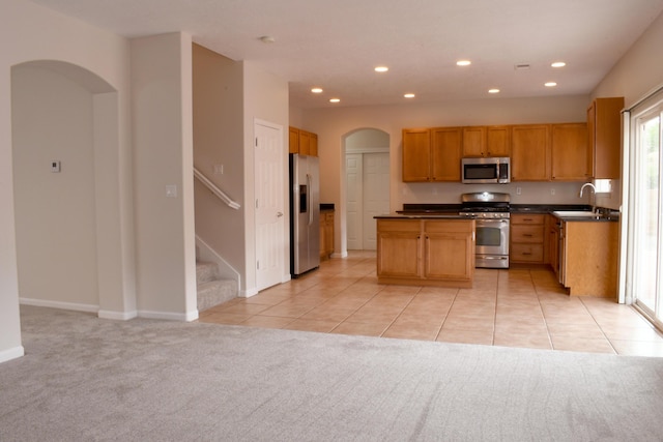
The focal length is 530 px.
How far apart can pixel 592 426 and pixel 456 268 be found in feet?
12.8

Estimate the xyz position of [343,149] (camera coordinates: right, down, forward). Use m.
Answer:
(0.22, -1.32, 9.83)

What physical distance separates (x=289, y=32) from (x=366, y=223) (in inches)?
254

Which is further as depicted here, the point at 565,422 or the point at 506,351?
the point at 506,351

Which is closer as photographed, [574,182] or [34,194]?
[34,194]

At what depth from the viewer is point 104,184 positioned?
5023mm

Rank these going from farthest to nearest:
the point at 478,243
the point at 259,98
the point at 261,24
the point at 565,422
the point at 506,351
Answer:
the point at 478,243, the point at 259,98, the point at 261,24, the point at 506,351, the point at 565,422

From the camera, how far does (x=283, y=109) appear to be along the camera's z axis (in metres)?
7.05

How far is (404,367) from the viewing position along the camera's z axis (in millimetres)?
3572

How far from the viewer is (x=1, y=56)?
3799 millimetres

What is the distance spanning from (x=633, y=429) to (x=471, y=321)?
226 cm

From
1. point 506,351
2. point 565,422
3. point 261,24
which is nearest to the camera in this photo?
point 565,422

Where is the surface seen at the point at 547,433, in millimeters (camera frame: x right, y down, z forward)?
(1052, 1035, 2590)

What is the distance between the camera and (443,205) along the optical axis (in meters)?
9.23

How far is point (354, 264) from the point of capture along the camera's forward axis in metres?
8.82

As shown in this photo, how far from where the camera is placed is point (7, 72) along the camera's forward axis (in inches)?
152

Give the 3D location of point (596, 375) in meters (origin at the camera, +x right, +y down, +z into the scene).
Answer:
(1.70, 0.99, 3.40)

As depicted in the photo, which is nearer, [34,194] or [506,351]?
[506,351]

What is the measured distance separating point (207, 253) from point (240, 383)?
10.3 feet

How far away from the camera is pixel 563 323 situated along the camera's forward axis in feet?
15.7

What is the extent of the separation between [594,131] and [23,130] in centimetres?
619

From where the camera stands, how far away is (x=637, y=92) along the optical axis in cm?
534

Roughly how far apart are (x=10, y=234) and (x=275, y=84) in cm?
383
